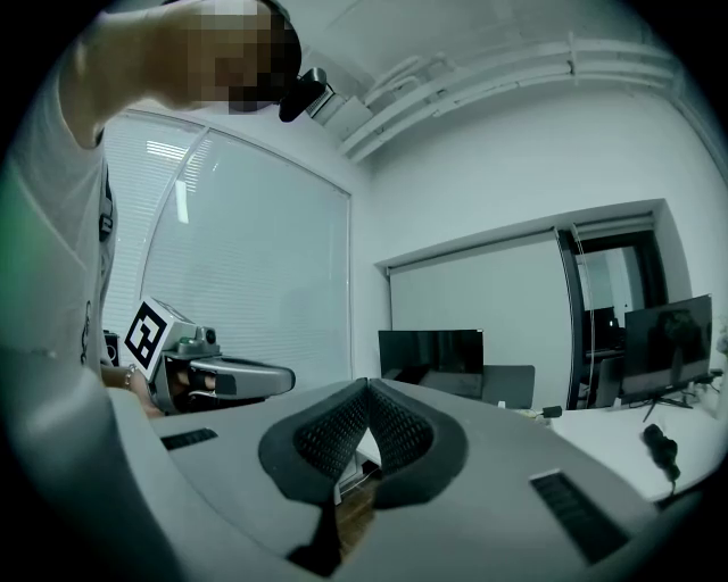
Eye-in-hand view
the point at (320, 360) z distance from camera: 108 cm.
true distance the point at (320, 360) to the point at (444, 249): 120 cm.
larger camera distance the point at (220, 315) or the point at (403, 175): The point at (403, 175).
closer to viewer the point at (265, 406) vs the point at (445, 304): The point at (265, 406).
